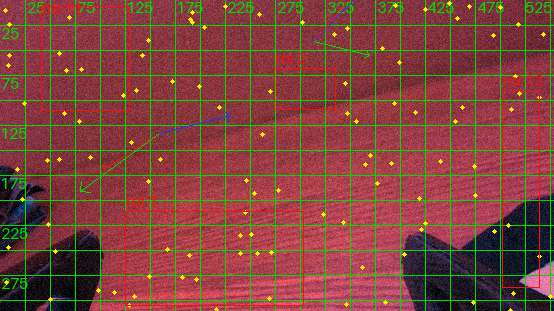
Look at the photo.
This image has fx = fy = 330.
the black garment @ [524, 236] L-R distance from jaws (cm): right 21
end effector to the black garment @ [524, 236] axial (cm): 12
